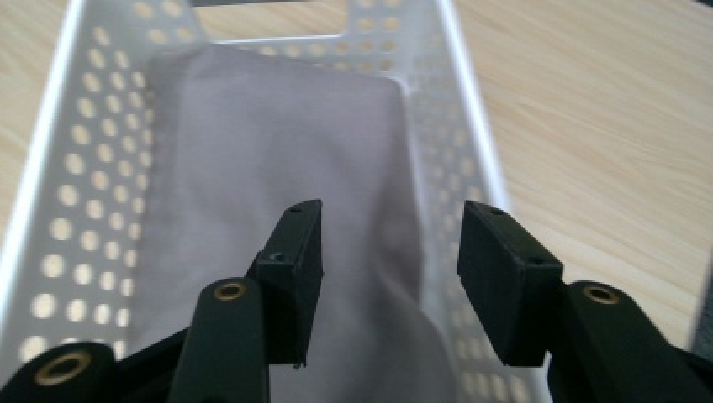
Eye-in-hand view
[request] distance from camera to the surface at (663, 162)? Give it in cm.
[reply] Approximately 22 centimeters.
[request] distance from camera to the surface at (251, 289)? Give it in cm.
[reply] Approximately 7 centimeters.
[request] distance from camera to the surface at (565, 190)? Give it in cm.
[reply] Approximately 22 centimeters.
[request] distance from camera to the grey folded cloth at (269, 193)? Give it in cm.
[reply] Approximately 20 centimeters.
[request] distance from camera to the surface at (327, 125)? Give it in cm.
[reply] Approximately 22 centimeters.
[request] distance from camera to the surface at (686, 150)? Give it in cm.
[reply] Approximately 23 centimeters.
[request] Is the surface at (192, 185) further away from the camera than the surface at (359, 356)? Write 1 for yes and 0 for no.
[reply] 1
